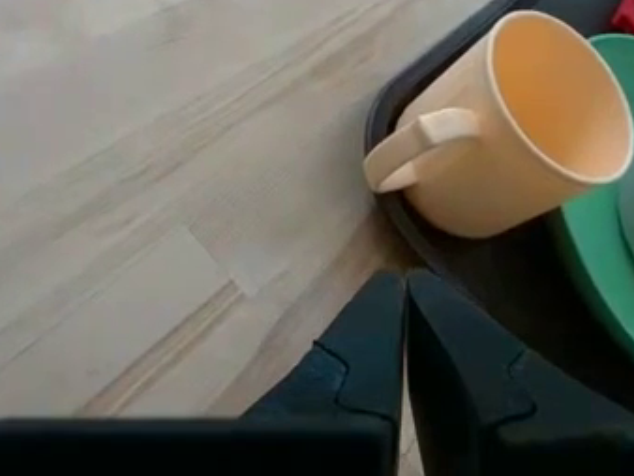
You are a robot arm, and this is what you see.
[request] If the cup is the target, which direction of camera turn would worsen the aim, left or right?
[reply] left
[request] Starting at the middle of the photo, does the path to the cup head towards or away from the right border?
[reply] towards
